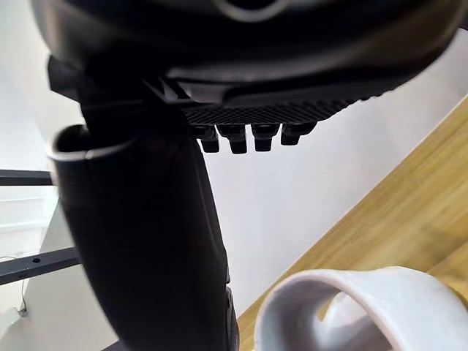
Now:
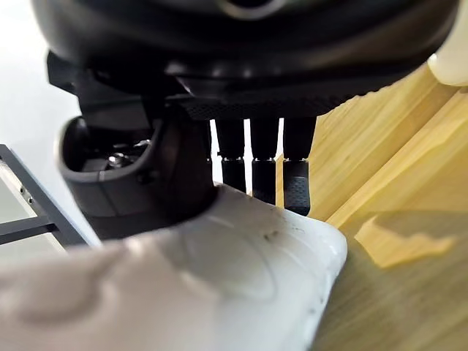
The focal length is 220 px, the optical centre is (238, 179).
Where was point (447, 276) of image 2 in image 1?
out of view
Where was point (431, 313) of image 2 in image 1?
out of view
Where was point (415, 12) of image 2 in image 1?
on the gripper
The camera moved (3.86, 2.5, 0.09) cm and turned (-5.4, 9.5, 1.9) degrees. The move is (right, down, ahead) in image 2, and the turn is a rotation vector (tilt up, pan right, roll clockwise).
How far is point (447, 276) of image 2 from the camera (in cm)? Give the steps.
Same point in image 1: out of view, so can't triangulate
Depth: about 6.9 cm
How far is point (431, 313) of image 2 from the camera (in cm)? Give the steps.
Same point in image 1: out of view, so can't triangulate
Depth: about 6.4 cm
